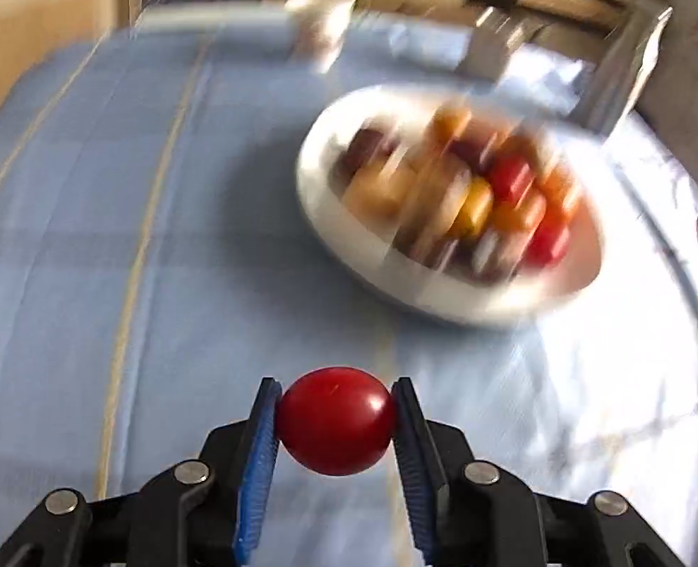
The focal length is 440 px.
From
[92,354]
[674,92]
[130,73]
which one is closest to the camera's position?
[92,354]

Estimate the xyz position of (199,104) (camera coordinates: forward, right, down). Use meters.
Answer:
(0.395, -0.150, -0.182)

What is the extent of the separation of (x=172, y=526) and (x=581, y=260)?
0.330 metres

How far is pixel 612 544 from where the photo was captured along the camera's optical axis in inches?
2.10

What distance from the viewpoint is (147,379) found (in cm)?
22.4

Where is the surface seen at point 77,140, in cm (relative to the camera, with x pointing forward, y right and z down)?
(33.4, -25.4, -13.5)

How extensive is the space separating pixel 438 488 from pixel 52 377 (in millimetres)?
236

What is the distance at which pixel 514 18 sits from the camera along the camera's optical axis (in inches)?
45.74

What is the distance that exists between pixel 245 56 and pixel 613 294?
0.482 metres

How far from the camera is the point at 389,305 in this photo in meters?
0.282

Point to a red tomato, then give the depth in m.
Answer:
(336, 419), 0.103 m

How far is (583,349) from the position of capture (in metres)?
0.285

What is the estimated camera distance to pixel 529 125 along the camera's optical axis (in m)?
0.474

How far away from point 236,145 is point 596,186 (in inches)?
14.96

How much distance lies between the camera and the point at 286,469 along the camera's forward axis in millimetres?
209

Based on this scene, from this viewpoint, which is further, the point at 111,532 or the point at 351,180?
the point at 351,180

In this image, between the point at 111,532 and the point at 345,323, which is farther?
the point at 345,323

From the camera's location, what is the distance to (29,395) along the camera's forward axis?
19.9 centimetres
